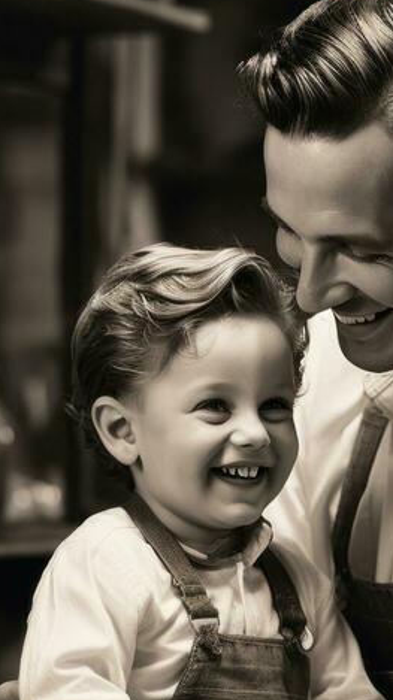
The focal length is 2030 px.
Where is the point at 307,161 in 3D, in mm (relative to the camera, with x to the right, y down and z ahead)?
(97, -165, 1789)

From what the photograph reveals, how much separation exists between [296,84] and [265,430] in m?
0.31

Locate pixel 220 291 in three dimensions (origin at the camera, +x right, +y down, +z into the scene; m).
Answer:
(0.02, -0.05, 1.81)

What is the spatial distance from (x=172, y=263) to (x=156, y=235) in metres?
3.38

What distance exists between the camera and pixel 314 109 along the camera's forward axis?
1.79 m

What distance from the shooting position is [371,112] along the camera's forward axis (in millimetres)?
1782

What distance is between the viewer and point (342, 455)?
2.11m

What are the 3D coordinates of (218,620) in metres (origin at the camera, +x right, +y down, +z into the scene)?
(0.02, 0.24, 1.79)

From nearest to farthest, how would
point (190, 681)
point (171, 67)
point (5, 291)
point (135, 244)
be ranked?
point (190, 681) < point (5, 291) < point (135, 244) < point (171, 67)

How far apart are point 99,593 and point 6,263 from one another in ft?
6.26

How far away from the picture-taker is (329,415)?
214cm

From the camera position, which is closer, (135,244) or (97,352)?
(97,352)

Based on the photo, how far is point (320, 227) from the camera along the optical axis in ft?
5.87

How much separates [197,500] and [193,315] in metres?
0.16

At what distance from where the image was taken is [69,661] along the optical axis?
1.68 meters

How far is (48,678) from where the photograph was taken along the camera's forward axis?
1672 millimetres

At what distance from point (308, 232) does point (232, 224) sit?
3.36 m

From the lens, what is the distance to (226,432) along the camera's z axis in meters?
1.79

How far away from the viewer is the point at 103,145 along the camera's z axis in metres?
4.41

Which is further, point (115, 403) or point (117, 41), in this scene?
point (117, 41)

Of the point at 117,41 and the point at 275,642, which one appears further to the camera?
the point at 117,41

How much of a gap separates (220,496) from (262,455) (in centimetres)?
5

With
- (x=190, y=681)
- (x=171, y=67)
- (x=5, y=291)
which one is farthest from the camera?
(x=171, y=67)
